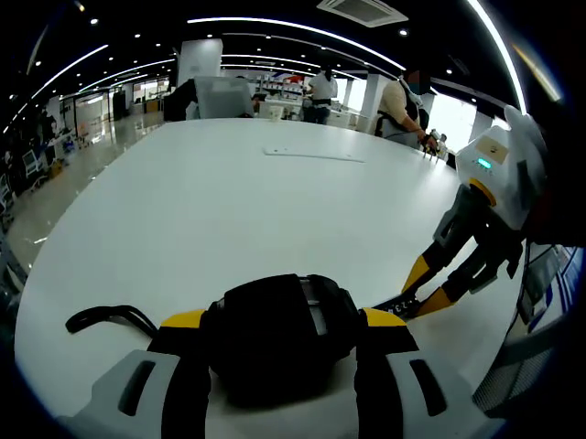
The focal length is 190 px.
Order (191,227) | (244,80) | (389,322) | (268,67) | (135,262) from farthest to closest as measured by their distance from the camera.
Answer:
(268,67) > (244,80) > (191,227) > (135,262) > (389,322)

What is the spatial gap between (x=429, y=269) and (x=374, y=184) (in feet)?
1.032

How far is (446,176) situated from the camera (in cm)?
81.5

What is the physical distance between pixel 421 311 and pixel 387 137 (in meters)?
1.484

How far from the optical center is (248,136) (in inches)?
23.67

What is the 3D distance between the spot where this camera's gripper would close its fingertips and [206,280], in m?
0.102

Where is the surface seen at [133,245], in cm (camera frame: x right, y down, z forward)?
(-19.3, 2.8, 18.2)

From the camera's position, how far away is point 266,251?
0.216m

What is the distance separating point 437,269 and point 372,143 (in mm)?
944

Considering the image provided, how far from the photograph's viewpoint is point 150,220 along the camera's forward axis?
0.221 meters

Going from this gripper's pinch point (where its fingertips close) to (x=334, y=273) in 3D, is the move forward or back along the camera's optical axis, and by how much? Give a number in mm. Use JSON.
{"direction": "forward", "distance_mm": 88}

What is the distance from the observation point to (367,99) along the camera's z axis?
496.2cm

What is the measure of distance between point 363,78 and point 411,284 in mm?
7284

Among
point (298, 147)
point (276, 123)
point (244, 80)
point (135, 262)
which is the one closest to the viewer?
point (135, 262)

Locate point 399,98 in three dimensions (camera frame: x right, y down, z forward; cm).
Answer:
(82.1, -92.7, 104.3)

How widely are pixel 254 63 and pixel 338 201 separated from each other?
23.489ft

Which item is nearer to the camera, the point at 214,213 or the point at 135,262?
the point at 135,262

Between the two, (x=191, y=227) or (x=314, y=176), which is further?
(x=314, y=176)

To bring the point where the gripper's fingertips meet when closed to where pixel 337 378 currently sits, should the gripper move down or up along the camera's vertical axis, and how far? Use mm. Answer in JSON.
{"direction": "down", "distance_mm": 66}

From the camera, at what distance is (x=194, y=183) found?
31.3 cm

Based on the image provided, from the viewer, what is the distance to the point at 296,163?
0.444 m

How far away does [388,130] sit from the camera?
1.228 m

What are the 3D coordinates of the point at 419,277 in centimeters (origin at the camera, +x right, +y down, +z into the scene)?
(13.6, 5.7, 16.3)

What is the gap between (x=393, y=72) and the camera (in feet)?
12.686

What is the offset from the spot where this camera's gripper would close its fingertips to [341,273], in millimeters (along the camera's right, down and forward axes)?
(54, -3, 90)

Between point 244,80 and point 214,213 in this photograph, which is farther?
point 244,80

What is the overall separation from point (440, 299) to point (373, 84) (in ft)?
22.420
